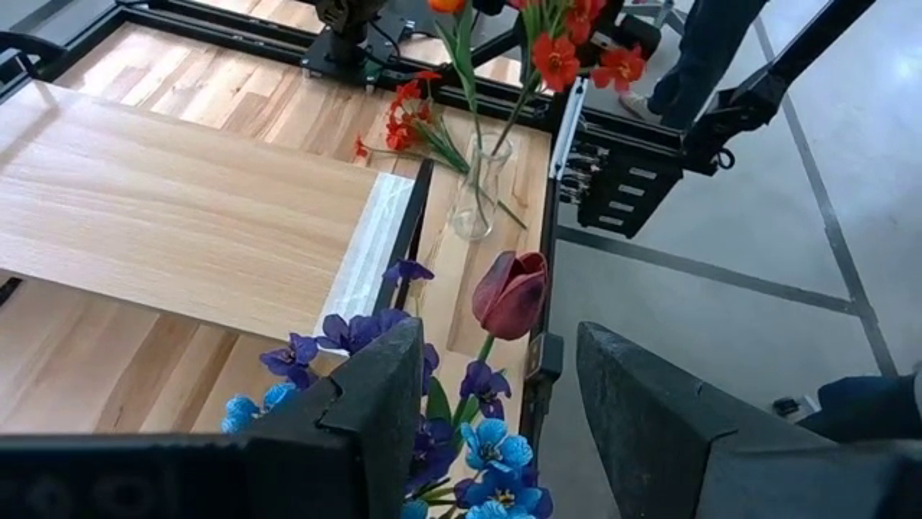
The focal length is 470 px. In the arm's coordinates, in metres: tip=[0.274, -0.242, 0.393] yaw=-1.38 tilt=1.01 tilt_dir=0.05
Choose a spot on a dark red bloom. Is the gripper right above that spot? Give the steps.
Dark red bloom: at (510, 290)
Going straight down, the gripper lands at: (422, 476)
Offset right in the image ~ 0.031 m
Offset up in the image ~ 0.075 m
Image right, in the arm's axes = (cos(yaw), sin(yaw)) = (cos(-1.38), sin(-1.38)) = (0.190, -0.982)
Image up, in the arm's axes = (-sin(yaw), cos(yaw)) = (0.982, 0.190)
Move = offset right * image right + offset up * image up = 0.031 * (0.190, -0.982) + 0.075 * (0.982, 0.190) = (0.080, -0.016) m
Target = tip + move = (0.274, -0.242) + (0.080, -0.016) = (0.354, -0.258) m
Length of the move = sqrt(0.080**2 + (-0.016)**2) = 0.082 m
Lined up (within 0.02 m)? 0.082 >= 0.02, so no
